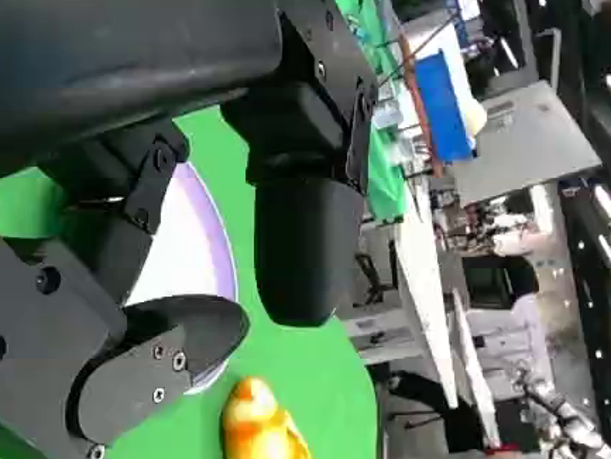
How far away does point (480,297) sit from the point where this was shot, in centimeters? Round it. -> 343 centimeters
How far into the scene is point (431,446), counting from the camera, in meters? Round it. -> 3.34 meters
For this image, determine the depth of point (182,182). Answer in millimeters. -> 452 millimeters
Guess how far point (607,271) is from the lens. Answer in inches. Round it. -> 207 inches
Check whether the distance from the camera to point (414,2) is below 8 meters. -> yes
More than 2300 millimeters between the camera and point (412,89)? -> no
